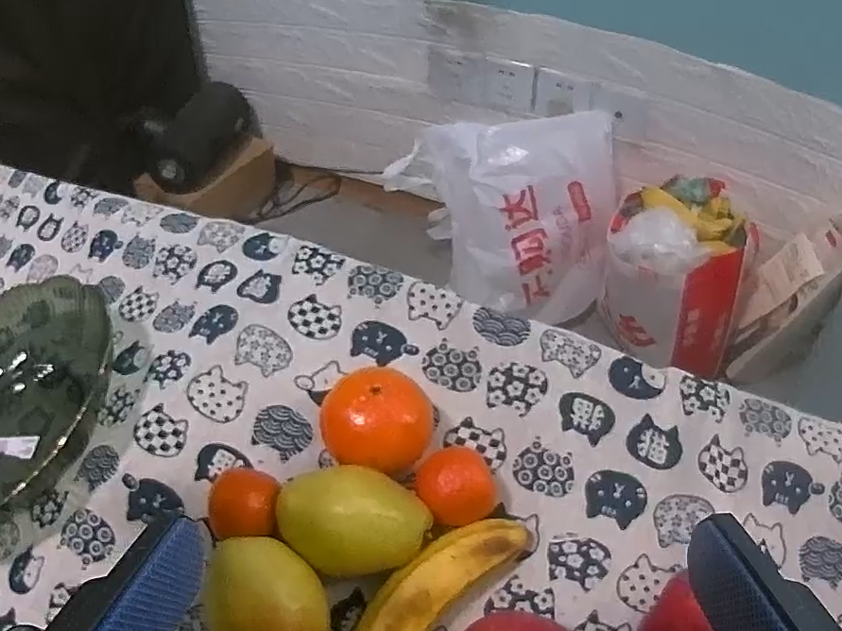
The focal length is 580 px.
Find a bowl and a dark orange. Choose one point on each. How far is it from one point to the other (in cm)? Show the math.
Bowl: at (24, 365), depth ~ 41.0 cm
Dark orange: at (375, 412), depth ~ 32.2 cm
Difference across the image ~ 32.9 cm
Depth difference = 41.0 - 32.2 = 8.8 cm
Total distance = sqrt(difference across the image**2 + depth difference**2) = sqrt(32.9**2 + 8.8**2) = 34.1 cm
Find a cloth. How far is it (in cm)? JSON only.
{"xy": [611, 454], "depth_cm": 36.2}
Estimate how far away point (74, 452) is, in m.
0.325
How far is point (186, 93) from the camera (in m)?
0.980
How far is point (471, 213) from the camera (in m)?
0.781
